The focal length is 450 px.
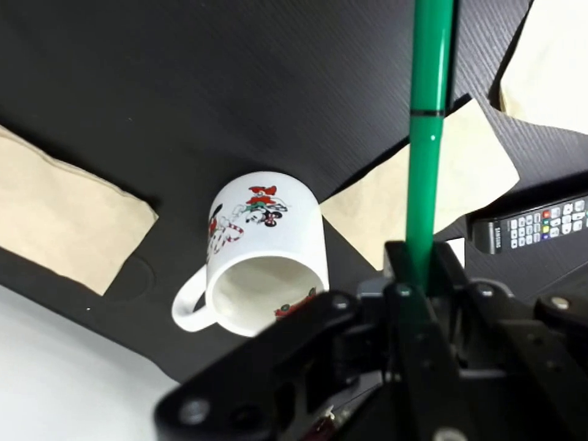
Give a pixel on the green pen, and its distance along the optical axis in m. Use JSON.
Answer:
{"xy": [426, 138], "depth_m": 0.139}

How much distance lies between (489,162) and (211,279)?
0.855 feet

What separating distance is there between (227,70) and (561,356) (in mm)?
301

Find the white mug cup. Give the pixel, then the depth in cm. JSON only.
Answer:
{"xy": [269, 236], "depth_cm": 31.8}

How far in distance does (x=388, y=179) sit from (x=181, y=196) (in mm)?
180

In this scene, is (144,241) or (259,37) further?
(144,241)

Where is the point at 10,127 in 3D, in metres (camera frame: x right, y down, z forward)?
(-0.206, -0.068, 0.351)

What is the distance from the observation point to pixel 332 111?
0.358 meters

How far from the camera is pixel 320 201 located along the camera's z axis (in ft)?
1.346

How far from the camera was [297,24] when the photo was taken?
318 mm

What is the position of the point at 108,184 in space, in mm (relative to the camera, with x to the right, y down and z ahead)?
(-149, -29, 380)

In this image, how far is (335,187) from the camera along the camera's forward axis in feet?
1.317

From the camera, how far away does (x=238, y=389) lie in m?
0.090

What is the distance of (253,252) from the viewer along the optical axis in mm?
309

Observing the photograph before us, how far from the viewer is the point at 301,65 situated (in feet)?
1.099

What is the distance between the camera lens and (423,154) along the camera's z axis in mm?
141

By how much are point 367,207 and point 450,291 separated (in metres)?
0.279

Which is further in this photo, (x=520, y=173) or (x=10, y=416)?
(x=10, y=416)

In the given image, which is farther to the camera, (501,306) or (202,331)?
(202,331)
